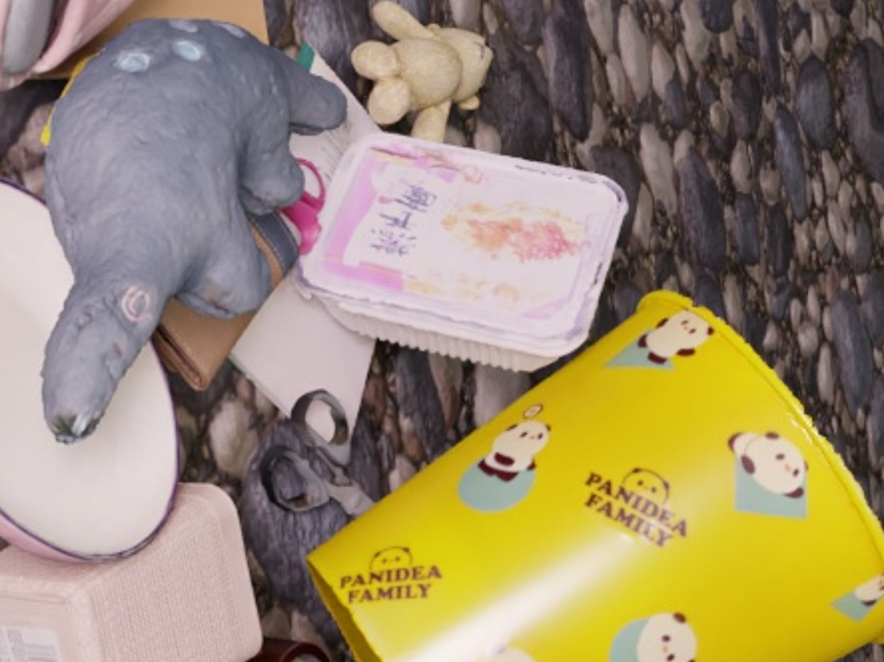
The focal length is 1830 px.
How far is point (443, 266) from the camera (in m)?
1.05
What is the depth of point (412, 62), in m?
1.13
